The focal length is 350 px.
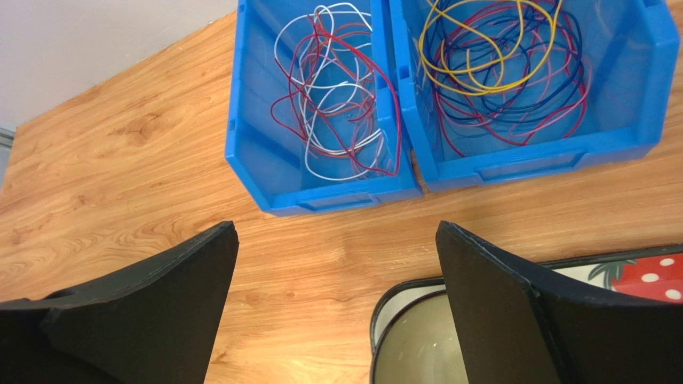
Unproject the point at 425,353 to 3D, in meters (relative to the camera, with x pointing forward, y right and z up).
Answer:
(0.264, 0.068, -0.126)

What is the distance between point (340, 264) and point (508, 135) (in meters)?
0.201

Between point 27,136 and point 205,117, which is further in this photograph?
point 27,136

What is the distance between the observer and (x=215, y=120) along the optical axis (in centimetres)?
48.9

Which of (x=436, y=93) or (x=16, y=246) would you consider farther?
(x=16, y=246)

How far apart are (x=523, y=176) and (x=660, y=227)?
99mm

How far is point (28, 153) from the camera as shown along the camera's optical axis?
2.319 feet

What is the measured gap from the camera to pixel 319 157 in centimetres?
39.0

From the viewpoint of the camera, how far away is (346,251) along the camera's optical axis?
35.0 cm

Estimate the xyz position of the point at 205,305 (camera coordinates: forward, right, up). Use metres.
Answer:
(0.115, -0.044, -0.038)

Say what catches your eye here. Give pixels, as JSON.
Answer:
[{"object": "cables", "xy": [344, 96]}]

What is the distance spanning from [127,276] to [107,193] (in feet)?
1.844

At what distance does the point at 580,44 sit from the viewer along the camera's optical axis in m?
0.288

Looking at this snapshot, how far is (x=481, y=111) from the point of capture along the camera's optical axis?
12.55 inches

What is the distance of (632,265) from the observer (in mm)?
244

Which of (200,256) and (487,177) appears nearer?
(200,256)

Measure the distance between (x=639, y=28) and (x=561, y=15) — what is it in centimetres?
13.9

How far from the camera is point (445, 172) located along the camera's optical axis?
0.898ft
